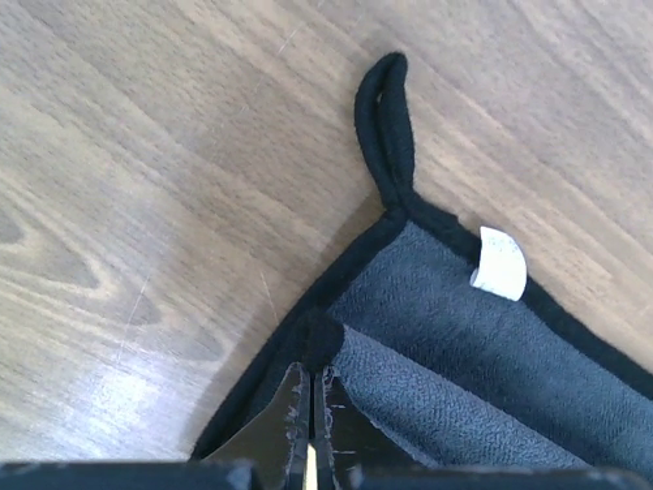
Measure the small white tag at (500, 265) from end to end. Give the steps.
True span ≈ 2.2 cm
Edges: (495, 294), (507, 235)
Apparent span = sqrt((507 - 495)^2 + (294 - 235)^2) = 60 px
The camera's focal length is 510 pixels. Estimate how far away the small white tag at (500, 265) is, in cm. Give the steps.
Distance = focal length * true span / apparent span = 510 * 2.2 / 60 = 18.7 cm
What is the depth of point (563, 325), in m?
0.203
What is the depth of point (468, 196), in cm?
18.5
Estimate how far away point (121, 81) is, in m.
0.159
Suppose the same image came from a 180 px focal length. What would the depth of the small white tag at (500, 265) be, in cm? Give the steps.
Distance = focal length * true span / apparent span = 180 * 2.2 / 60 = 6.6 cm
